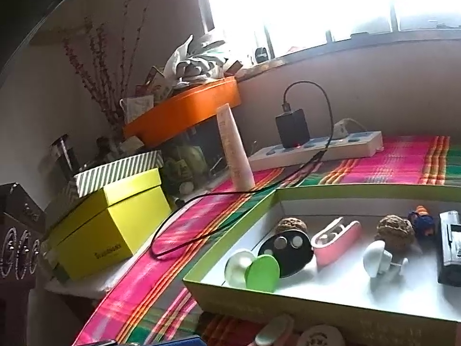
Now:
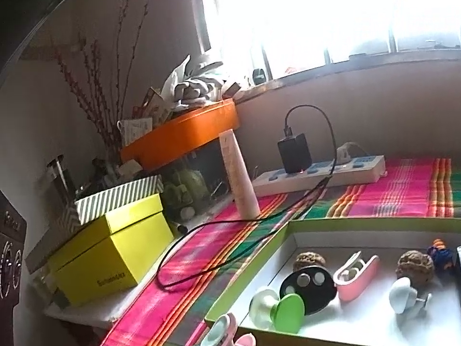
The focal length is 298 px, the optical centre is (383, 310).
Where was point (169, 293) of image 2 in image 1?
[160, 262]
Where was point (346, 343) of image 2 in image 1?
[309, 300]
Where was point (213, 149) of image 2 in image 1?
[213, 125]
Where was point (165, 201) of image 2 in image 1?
[165, 175]
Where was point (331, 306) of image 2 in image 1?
[307, 269]
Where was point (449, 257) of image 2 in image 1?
[431, 224]
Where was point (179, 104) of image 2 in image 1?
[180, 81]
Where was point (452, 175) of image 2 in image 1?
[449, 152]
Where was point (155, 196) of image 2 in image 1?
[154, 170]
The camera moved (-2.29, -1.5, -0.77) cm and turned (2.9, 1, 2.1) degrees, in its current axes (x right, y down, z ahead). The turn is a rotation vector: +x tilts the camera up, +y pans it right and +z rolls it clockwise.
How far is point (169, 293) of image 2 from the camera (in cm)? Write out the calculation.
Match in image 1: (160, 262)
Lens distortion: too large to triangulate
Estimated depth ≈ 30.9 cm
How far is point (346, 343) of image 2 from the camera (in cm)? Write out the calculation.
Match in image 1: (309, 300)
Lens distortion: small
With the camera's turn undone = (309, 300) rotated by (-2.9, -1, -2.1) degrees = (303, 318)
Disparity in x = 303 − 346 = -43 px
Pixels from centre = 303 − 383 = -80 px
Depth = (focal length × move right − pixels from centre × move ahead) ÷ disparity = (298 × (-2.29) − (-80) × (-0.77)) ÷ (-43) = (-682.42 − 61.6) ÷ (-43) = -744.02 ÷ (-43) = 17.3 cm
